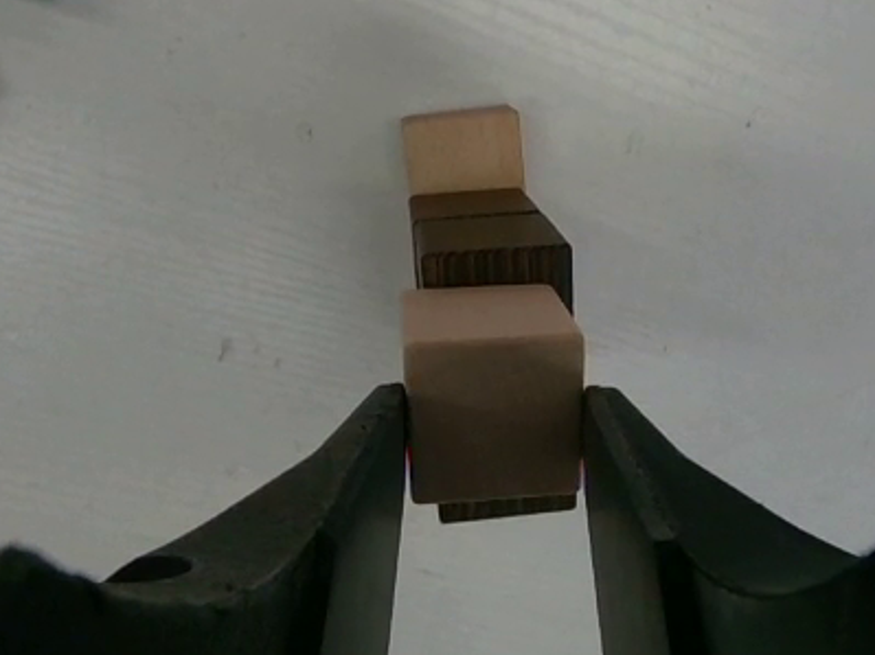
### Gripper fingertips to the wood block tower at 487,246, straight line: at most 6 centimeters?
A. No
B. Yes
B. Yes

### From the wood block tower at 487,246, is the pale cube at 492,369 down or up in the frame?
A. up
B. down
B. down

